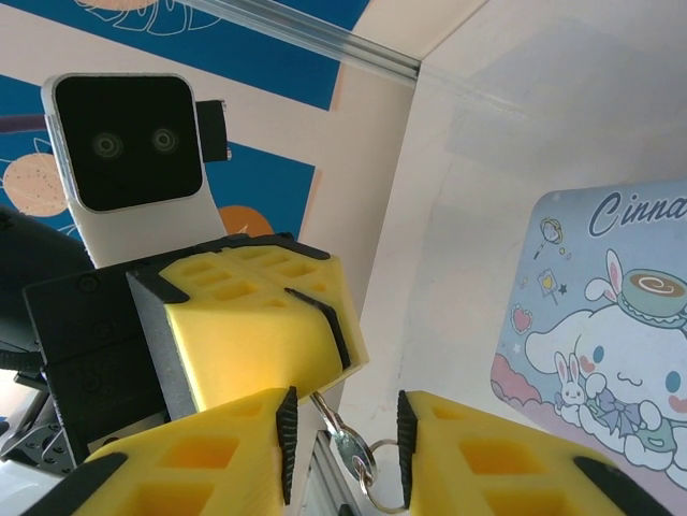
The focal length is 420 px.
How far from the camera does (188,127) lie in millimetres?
147

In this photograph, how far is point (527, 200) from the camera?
388 millimetres

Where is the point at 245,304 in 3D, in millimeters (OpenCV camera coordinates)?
(-21, 11, 95)

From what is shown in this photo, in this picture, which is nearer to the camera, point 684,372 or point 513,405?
point 684,372

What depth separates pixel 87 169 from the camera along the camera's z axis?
0.131 meters

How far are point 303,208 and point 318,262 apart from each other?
68.3 cm

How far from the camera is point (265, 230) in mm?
779

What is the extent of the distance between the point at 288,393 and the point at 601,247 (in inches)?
7.42

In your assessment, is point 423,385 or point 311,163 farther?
point 311,163

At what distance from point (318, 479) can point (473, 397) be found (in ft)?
1.570

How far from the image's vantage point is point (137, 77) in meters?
0.134

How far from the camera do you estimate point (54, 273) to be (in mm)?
187

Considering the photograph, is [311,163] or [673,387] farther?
[311,163]

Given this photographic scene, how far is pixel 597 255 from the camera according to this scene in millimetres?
209

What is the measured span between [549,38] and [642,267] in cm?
32.8

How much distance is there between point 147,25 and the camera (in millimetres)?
713

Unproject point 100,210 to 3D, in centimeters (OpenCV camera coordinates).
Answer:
(-7.8, -1.5, 13.6)
